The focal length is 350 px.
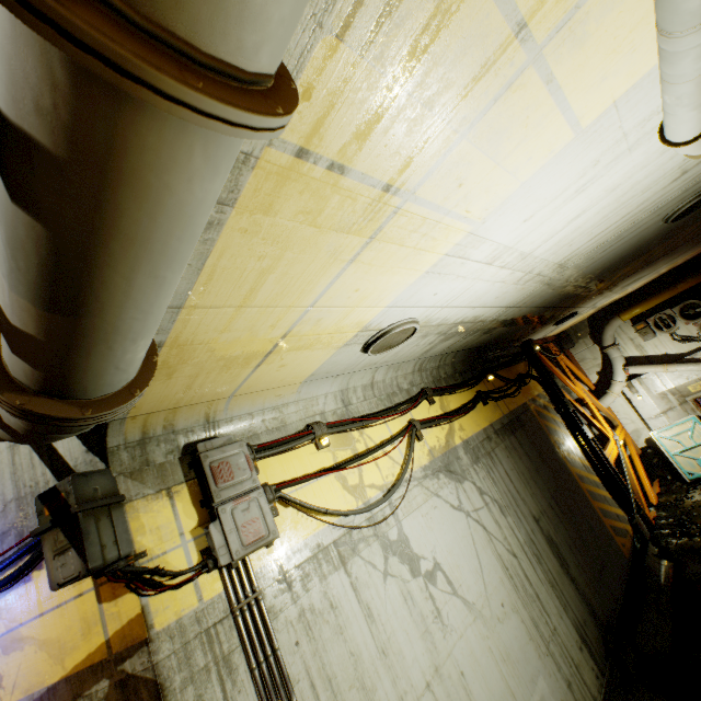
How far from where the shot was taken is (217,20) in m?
0.60

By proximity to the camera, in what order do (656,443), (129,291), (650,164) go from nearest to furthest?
(129,291) → (650,164) → (656,443)

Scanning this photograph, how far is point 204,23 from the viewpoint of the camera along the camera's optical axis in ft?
1.96

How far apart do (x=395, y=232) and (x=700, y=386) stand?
1719 cm

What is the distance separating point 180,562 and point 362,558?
85.8 inches

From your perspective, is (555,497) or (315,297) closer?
(315,297)

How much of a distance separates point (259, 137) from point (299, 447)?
169 inches

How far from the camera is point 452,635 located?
4.64 metres

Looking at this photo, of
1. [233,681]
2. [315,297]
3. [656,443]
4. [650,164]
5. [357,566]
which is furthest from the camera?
[656,443]

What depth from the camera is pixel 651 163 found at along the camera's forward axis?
350 cm

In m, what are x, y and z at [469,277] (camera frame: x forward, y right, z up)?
(4.08, 1.38, 0.85)

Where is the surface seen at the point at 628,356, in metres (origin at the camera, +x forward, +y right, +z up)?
(14.83, 11.75, -0.25)

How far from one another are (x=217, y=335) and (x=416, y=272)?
1.86 m

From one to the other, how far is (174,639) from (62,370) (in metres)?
2.94

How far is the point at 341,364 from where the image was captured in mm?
4879

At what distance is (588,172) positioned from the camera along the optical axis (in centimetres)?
305

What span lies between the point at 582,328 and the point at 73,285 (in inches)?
735

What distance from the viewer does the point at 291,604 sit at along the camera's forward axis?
3.67m

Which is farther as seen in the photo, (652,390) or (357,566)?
(652,390)

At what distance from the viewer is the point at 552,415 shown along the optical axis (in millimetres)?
10773

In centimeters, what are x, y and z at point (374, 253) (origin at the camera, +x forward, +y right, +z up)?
(265, 18, 73)

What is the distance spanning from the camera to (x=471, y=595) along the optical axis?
5184 mm

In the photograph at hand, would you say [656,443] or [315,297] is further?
[656,443]
